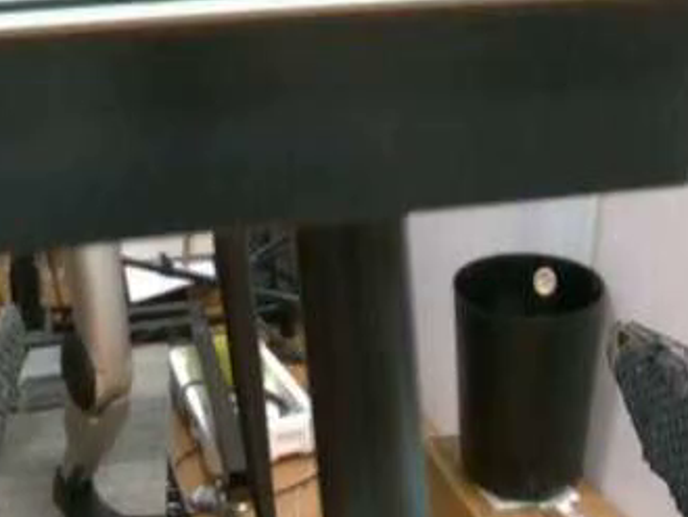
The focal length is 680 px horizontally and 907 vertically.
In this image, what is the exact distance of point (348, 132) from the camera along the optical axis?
183mm

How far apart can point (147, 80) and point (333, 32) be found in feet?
0.155

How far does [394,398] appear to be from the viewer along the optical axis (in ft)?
0.880

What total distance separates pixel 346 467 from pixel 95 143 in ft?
0.485

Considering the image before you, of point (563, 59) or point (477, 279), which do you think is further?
point (477, 279)

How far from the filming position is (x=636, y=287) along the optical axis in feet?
3.350

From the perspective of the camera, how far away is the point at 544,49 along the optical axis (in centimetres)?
18.7

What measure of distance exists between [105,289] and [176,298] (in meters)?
1.060

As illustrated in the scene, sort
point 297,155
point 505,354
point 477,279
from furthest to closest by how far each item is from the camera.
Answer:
point 477,279, point 505,354, point 297,155

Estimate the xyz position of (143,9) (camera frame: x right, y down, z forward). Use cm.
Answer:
(-4.8, -4.5, 15.9)

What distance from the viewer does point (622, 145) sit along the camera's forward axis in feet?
0.665

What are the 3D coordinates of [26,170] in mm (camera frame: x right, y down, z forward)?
(-82, -17, 165)

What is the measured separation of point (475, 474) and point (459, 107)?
0.966 m

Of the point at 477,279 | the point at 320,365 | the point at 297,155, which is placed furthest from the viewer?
the point at 477,279

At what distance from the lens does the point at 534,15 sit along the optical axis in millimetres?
182

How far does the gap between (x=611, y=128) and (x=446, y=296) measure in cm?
134.9

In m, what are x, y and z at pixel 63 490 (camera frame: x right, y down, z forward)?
(-0.504, 0.312, 1.136)

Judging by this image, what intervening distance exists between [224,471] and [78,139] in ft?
3.785

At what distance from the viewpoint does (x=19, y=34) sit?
152 millimetres

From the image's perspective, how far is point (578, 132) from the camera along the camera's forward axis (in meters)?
0.198

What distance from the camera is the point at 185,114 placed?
0.169m

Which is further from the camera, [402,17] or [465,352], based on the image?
[465,352]

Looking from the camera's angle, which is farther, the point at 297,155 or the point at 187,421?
the point at 187,421
